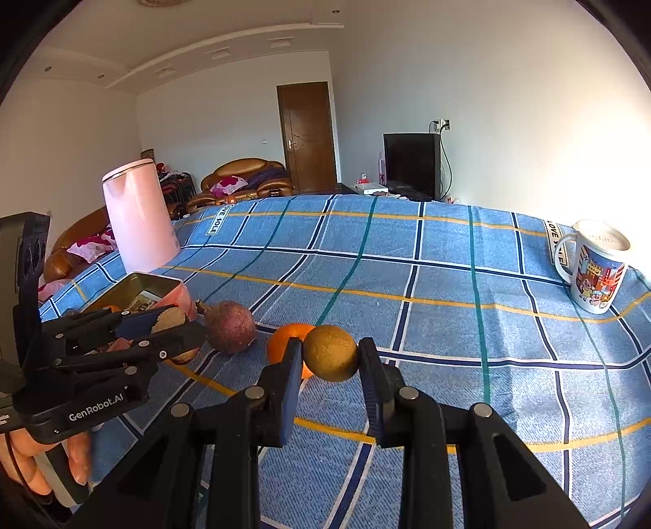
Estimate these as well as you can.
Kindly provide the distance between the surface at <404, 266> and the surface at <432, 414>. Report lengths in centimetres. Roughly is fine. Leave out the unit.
27
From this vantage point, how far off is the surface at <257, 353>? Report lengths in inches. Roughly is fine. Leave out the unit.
8
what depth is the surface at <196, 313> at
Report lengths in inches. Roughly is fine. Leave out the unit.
10
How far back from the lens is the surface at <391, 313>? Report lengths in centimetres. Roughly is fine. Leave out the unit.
24
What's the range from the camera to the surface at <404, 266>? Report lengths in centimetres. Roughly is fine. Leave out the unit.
31
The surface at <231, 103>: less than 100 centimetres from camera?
nope
